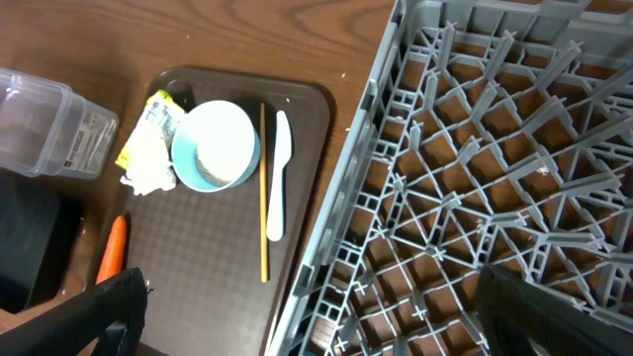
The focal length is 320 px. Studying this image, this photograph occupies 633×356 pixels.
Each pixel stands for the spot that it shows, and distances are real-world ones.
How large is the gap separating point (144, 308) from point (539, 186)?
384 mm

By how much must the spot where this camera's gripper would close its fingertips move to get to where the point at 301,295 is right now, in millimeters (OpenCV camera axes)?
(-11, 78, 209)

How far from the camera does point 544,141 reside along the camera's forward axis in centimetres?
34.7

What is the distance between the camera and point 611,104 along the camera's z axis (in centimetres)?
33.0

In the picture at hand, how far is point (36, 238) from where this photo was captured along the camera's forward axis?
523 mm

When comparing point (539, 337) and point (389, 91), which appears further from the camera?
point (389, 91)

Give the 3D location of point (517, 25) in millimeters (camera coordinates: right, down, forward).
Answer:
(223, -165, 348)

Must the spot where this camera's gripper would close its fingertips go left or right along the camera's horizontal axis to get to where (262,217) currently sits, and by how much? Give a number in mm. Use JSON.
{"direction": "left", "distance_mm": 66}

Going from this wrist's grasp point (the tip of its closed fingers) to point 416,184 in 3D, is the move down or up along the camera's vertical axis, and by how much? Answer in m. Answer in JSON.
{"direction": "up", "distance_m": 0.025}

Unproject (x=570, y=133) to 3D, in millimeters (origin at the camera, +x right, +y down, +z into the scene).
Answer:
(273, -45, 338)

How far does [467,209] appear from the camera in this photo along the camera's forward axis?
0.348m

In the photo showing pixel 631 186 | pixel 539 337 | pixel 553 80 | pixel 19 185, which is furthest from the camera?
pixel 19 185

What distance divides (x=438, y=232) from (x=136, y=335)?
12.92 inches

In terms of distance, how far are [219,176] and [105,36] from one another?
37.1cm

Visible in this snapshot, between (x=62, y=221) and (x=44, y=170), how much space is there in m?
0.095

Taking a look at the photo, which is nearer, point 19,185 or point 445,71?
point 445,71

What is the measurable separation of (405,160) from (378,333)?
7.90 inches

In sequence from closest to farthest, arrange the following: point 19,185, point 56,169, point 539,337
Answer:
1. point 539,337
2. point 56,169
3. point 19,185

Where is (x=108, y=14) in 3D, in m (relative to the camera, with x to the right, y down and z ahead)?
(-0.370, -0.292, 0.574)

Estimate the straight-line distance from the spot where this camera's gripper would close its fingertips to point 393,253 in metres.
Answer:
0.287

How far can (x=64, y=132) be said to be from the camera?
1.433 feet

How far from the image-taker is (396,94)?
39.5cm

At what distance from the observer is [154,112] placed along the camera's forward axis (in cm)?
45.0

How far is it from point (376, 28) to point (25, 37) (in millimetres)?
683

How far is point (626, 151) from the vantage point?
0.318 metres

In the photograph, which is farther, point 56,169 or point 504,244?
point 56,169

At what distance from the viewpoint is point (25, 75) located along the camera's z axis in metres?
0.467
